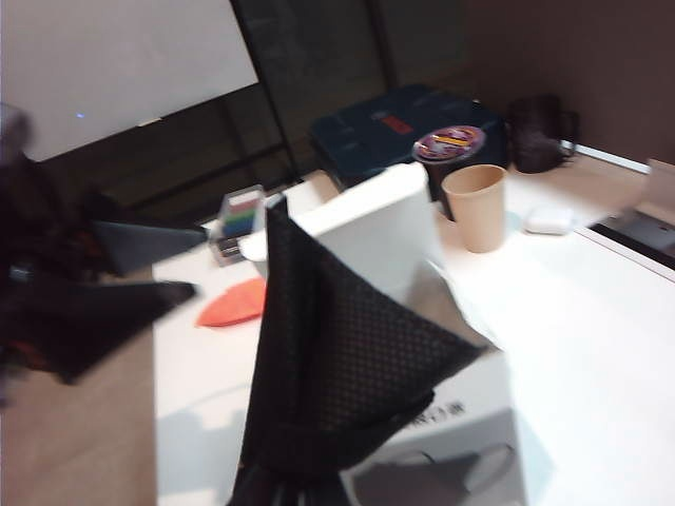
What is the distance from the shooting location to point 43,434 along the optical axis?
1741mm

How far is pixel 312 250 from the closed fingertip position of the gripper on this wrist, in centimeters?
3.8

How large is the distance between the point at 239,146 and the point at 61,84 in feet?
2.986

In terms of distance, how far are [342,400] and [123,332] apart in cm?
21.2

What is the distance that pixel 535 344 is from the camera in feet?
1.559

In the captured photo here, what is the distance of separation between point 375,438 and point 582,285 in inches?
20.01

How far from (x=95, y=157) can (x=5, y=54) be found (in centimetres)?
60.5

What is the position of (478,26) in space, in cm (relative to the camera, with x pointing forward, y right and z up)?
(81.3, 22.7, 37.9)

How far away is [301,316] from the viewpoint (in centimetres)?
9.2

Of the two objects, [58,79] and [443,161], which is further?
[58,79]

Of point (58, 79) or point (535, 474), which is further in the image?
point (58, 79)

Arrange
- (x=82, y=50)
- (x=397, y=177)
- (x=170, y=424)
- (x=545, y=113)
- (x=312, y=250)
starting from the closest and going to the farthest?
(x=312, y=250) < (x=397, y=177) < (x=170, y=424) < (x=545, y=113) < (x=82, y=50)

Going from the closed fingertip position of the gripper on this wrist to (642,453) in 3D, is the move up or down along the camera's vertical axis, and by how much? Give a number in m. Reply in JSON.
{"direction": "down", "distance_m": 0.114}

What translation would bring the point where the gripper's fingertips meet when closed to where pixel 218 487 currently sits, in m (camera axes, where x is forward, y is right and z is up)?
(0.347, -0.106, -0.180)

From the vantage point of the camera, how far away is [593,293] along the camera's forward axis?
50.9 cm

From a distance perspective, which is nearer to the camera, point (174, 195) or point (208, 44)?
point (208, 44)

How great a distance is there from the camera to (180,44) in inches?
93.47

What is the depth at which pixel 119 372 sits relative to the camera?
193.1cm

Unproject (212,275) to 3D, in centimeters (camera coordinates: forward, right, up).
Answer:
(78.7, -21.5, -4.0)

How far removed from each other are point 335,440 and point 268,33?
2873 millimetres

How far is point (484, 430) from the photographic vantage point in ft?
0.957

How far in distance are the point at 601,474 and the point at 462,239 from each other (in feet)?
1.111

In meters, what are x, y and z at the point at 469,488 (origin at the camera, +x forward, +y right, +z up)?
(0.320, 0.084, -0.157)

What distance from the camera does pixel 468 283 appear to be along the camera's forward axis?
583mm

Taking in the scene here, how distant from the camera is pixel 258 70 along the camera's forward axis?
2571 mm

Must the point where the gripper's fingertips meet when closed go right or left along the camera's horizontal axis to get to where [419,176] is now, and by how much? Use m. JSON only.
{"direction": "right", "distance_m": 0.054}

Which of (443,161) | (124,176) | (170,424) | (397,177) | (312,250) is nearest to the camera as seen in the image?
(312,250)
